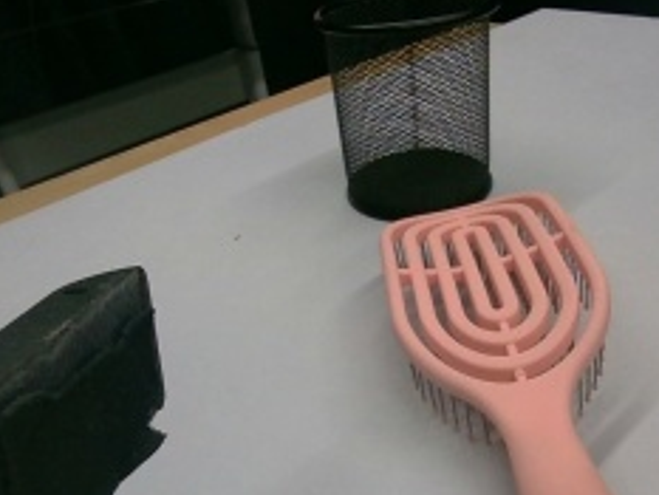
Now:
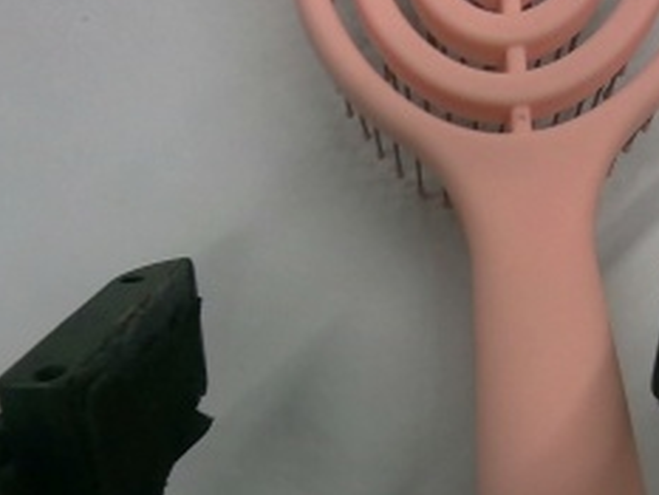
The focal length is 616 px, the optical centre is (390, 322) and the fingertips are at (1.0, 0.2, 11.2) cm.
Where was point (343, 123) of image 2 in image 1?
[420, 407]
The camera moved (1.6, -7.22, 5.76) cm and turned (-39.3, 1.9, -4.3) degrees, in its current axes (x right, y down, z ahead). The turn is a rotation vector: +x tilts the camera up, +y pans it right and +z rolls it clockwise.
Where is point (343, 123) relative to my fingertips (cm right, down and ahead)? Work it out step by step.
In image 1: (420, 407)
Lens distortion: small
Without the rotation = (420, 407) rotated by (39.3, -1.9, 4.3) degrees = (413, -52)
Parallax in y = -52 - 123 = -175 px
Pixels from centre = -52 - 322 = -374 px
Depth = (focal length * move down - pixels from centre * move ahead) / parallax = (616 * (-7.22) - (-374) * 5.76) / (-175) = (-4447.52 - (-2154.24)) / (-175) = -2293.28 / (-175) = 13.1 cm
Right of the camera = (x - centre x) * depth / focal length = (343 - 390) * 13.1 / 616 = -1.0 cm
Down from the camera = (y - centre y) * depth / focal length = (123 - 322) * 13.1 / 616 = -4.2 cm
Offset = (right, down, depth) - fingertips = (-1.0, -4.2, 13.1) - (1.0, 0.2, 11.2) = (-2.0, -4.4, 1.9) cm
Would the fingertips close on that exact spot? no
